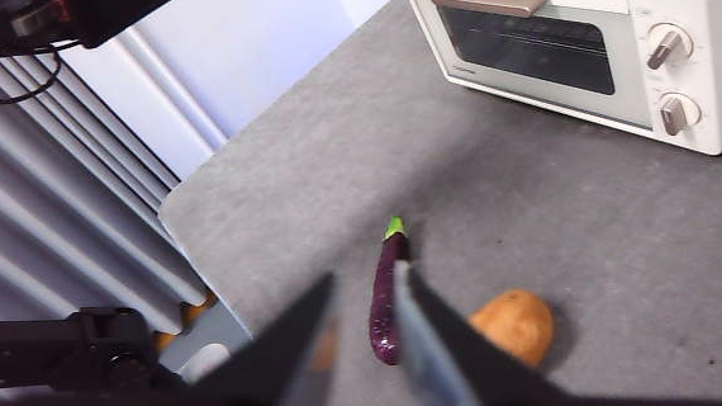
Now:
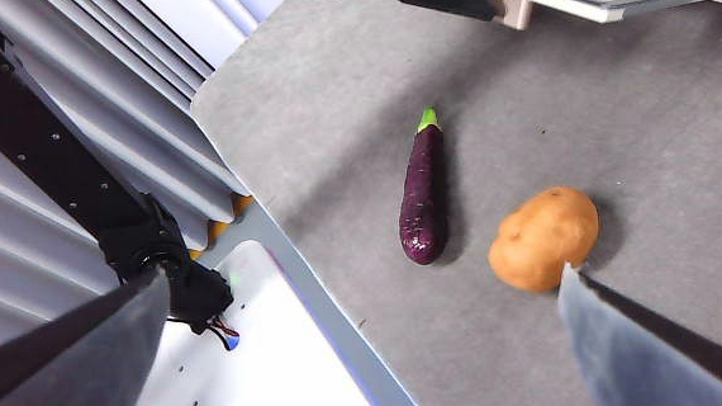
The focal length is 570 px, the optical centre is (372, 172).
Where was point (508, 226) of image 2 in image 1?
hidden
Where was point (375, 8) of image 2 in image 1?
[344, 126]
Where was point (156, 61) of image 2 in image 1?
[118, 166]
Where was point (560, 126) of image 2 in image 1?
[514, 236]
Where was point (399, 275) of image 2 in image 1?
[367, 377]
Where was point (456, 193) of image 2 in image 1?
hidden
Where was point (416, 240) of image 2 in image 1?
[385, 340]
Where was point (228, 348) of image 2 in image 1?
out of view
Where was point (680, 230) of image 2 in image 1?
[624, 332]
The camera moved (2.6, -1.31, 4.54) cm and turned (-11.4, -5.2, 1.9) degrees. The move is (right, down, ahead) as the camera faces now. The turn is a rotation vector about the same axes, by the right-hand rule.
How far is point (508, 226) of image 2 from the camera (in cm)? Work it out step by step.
In image 1: hidden, so can't triangulate
Depth: about 44.7 cm
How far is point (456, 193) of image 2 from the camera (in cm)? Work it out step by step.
In image 1: hidden, so can't triangulate
Depth: about 55.6 cm
